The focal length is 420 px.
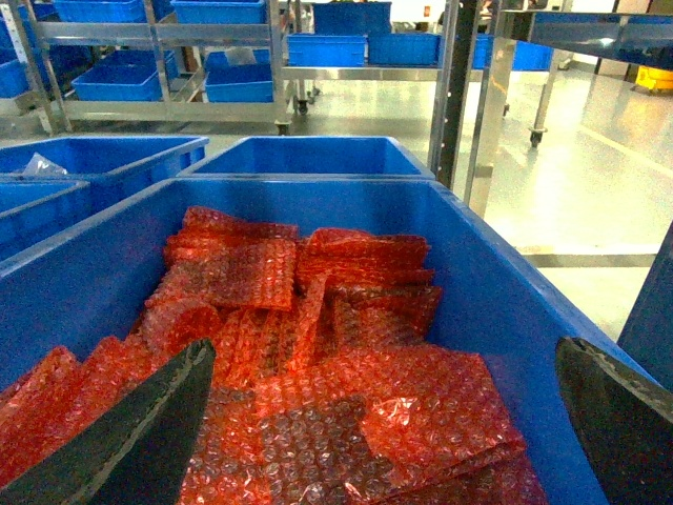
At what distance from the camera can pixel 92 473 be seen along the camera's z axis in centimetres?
6.0

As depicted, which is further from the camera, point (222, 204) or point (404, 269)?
point (222, 204)

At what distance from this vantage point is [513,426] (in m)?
0.258

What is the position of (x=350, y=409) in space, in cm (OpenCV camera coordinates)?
(0.4, 8.9, 25.2)

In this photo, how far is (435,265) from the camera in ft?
1.517

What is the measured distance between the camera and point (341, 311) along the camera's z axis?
40.2 cm

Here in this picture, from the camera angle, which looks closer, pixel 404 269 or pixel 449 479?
pixel 449 479

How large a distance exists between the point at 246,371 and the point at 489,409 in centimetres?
16.9

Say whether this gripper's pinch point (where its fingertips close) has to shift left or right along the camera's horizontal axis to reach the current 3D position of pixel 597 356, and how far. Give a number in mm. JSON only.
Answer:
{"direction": "right", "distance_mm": 47}

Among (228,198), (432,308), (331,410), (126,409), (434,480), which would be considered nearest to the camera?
(126,409)

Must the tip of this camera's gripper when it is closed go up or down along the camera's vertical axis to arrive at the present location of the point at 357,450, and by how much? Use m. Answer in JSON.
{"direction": "down", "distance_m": 0.080}

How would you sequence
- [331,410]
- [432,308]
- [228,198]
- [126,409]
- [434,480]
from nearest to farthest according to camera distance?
[126,409] < [434,480] < [331,410] < [432,308] < [228,198]

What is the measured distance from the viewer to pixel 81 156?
975 millimetres

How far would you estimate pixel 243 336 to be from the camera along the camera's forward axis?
34.5 centimetres

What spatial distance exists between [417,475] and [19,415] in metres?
0.218

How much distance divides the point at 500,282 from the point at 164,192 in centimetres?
38.0

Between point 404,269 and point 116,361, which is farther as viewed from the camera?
point 404,269

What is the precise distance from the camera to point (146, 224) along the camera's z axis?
1.446ft

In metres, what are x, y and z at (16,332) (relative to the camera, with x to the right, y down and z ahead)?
(-0.207, 0.045, 0.265)

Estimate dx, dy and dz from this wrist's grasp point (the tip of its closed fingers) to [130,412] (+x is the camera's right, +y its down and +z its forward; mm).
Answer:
(-45, 3, -30)

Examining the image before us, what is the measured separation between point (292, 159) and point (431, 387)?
2.653 feet

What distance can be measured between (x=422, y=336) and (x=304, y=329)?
0.578ft

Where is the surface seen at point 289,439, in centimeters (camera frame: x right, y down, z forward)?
(-3.1, 10.1, 23.9)

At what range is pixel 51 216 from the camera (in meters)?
0.452

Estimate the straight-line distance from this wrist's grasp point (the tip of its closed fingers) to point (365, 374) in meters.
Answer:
0.181

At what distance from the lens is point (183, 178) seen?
20.95 inches

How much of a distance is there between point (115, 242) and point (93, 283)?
49 mm
